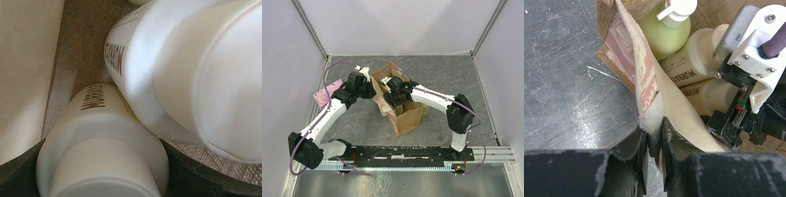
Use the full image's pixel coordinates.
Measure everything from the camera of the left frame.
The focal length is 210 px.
From the fingertips, the distance to the cream-beige bottle at (101, 175) comes to 76 millimetres.
